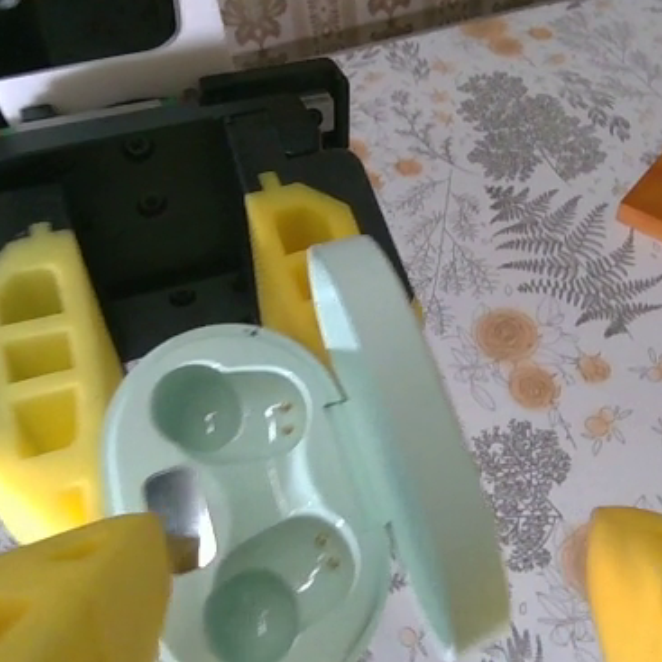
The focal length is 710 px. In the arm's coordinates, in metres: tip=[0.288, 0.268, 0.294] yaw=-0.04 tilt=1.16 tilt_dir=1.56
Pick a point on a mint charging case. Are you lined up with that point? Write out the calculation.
Mint charging case: pixel (318, 468)
Going straight down, the gripper lands at: (378, 545)
Error right in the picture ≈ -0.010 m
Error up in the picture ≈ 0.016 m
Picture right, in the arm's axes = (cos(yaw), sin(yaw)) = (cos(-0.04), sin(-0.04)) = (0.999, -0.040)
Picture up, in the arm's axes = (-sin(yaw), cos(yaw)) = (0.040, 0.999)
Move = error right × picture right + error up × picture up = -0.010 × (0.999, -0.040) + 0.016 × (0.040, 0.999) = (-0.009, 0.016) m
Goal = tip + move = (0.288, 0.268) + (-0.009, 0.016) = (0.279, 0.284) m
Length of the move = √((-0.009)² + 0.016²) = 0.018 m
Lined up (within 0.02 m)? 0.018 < 0.02, so yes
